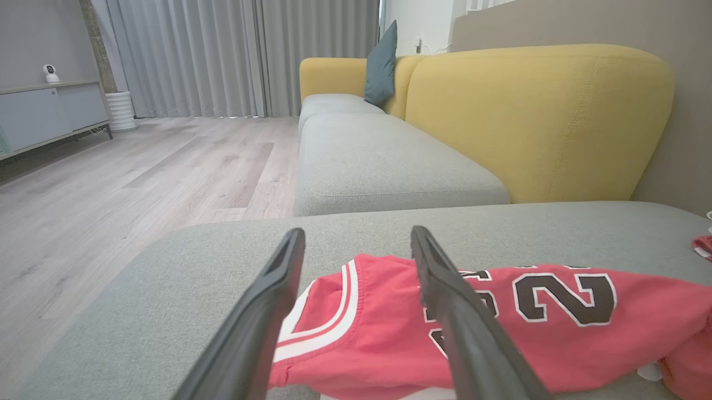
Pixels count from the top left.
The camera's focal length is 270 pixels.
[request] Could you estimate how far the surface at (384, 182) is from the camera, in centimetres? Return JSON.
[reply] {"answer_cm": 68.0}
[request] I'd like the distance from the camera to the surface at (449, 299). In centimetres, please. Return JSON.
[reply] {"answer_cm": 7.5}
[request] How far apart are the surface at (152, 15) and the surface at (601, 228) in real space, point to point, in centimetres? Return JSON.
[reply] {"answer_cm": 426.9}
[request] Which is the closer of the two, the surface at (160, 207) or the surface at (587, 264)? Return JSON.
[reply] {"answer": "surface at (587, 264)"}
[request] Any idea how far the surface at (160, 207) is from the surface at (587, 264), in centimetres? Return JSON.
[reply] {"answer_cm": 155.4}
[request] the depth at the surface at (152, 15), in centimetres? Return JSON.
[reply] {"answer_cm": 288.9}
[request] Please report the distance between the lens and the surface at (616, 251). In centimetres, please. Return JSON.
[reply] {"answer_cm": 37.2}
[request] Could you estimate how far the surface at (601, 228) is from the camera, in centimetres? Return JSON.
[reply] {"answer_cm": 43.3}
